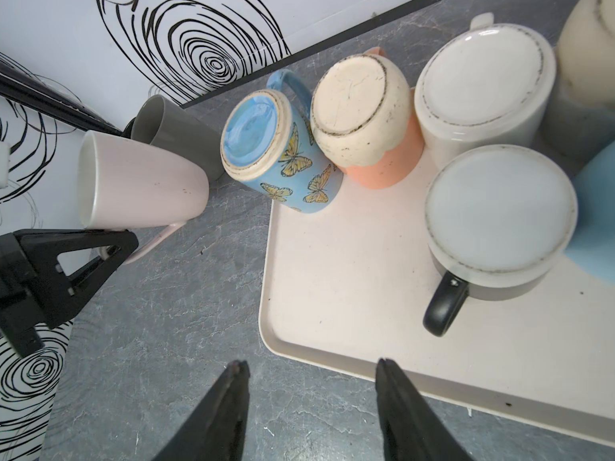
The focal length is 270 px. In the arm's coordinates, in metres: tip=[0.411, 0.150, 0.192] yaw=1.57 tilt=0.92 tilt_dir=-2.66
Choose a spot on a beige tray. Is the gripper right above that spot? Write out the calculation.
Beige tray: at (579, 358)
Going straight down, the gripper lands at: (412, 336)
Offset right in the image ≈ 0.109 m
Offset up in the image ≈ -0.010 m
Image right, in the arm's axes = (cos(yaw), sin(yaw)) = (cos(1.57), sin(1.57)) = (0.001, 1.000)
Image up, in the arm's axes = (-sin(yaw), cos(yaw)) = (-1.000, 0.001)
Move = offset right · image right + offset up · image up = 0.109 · (0.001, 1.000) + (-0.010) · (-1.000, 0.001) = (0.010, 0.109) m
Target = tip + move = (0.411, 0.150) + (0.010, 0.109) = (0.421, 0.259) m
Length of the move = √(0.010² + 0.109²) = 0.109 m
Lined up (within 0.02 m)? 0.109 ≥ 0.02, so no
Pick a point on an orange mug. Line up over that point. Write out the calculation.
Orange mug: at (366, 131)
Going straight down, the gripper lands at: (412, 336)
Offset right in the image ≈ 0.003 m
Offset up in the image ≈ 0.141 m
Image right, in the arm's axes = (cos(yaw), sin(yaw)) = (cos(1.57), sin(1.57)) = (0.001, 1.000)
Image up, in the arm's axes = (-sin(yaw), cos(yaw)) = (-1.000, 0.001)
Move = offset right · image right + offset up · image up = 0.003 · (0.001, 1.000) + 0.141 · (-1.000, 0.001) = (-0.141, 0.003) m
Target = tip + move = (0.411, 0.150) + (-0.141, 0.003) = (0.270, 0.153) m
Length of the move = √((-0.141)² + 0.003²) = 0.141 m
Lined up to begin with (within 0.02 m)? 0.141 ≥ 0.02, so no
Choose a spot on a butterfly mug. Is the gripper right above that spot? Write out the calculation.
Butterfly mug: at (273, 158)
Going straight down, the gripper lands at: (412, 336)
Offset right in the image ≈ -0.072 m
Offset up in the image ≈ 0.134 m
Image right, in the arm's axes = (cos(yaw), sin(yaw)) = (cos(1.57), sin(1.57)) = (0.001, 1.000)
Image up, in the arm's axes = (-sin(yaw), cos(yaw)) = (-1.000, 0.001)
Move = offset right · image right + offset up · image up = -0.072 · (0.001, 1.000) + 0.134 · (-1.000, 0.001) = (-0.134, -0.072) m
Target = tip + move = (0.411, 0.150) + (-0.134, -0.072) = (0.277, 0.078) m
Length of the move = √((-0.134)² + (-0.072)²) = 0.152 m
Lined up (within 0.02 m)? 0.152 ≥ 0.02, so no
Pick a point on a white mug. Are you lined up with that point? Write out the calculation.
White mug: at (141, 186)
Going straight down, the gripper lands at: (412, 336)
Offset right in the image ≈ -0.185 m
Offset up in the image ≈ 0.120 m
Image right, in the arm's axes = (cos(yaw), sin(yaw)) = (cos(1.57), sin(1.57)) = (0.001, 1.000)
Image up, in the arm's axes = (-sin(yaw), cos(yaw)) = (-1.000, 0.001)
Move = offset right · image right + offset up · image up = -0.185 · (0.001, 1.000) + 0.120 · (-1.000, 0.001) = (-0.120, -0.185) m
Target = tip + move = (0.411, 0.150) + (-0.120, -0.185) = (0.291, -0.035) m
Length of the move = √((-0.120)² + (-0.185)²) = 0.221 m
Lined up (within 0.02 m)? 0.221 ≥ 0.02, so no
